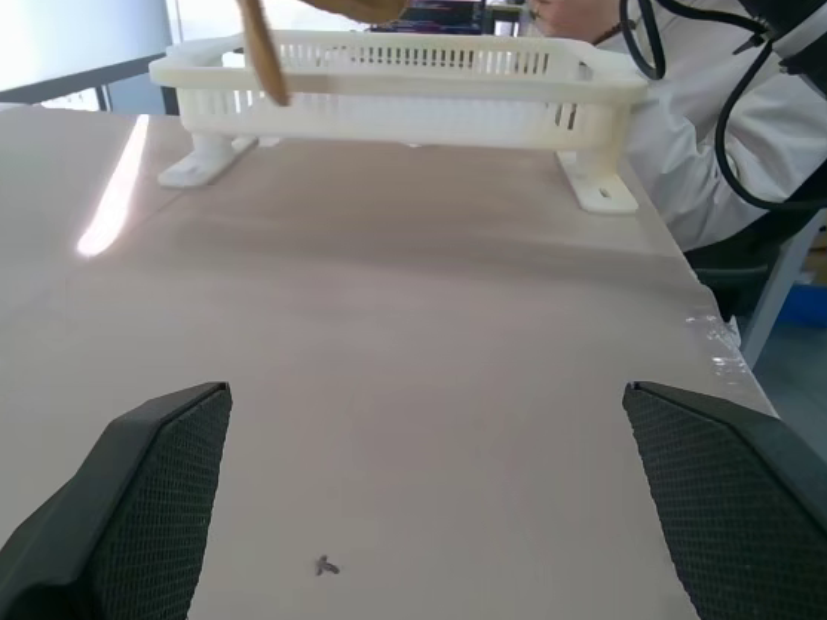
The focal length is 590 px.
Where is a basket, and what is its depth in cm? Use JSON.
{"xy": [404, 85], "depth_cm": 38.1}
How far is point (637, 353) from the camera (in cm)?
28.8
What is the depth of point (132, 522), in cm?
6.6
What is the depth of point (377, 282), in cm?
35.0
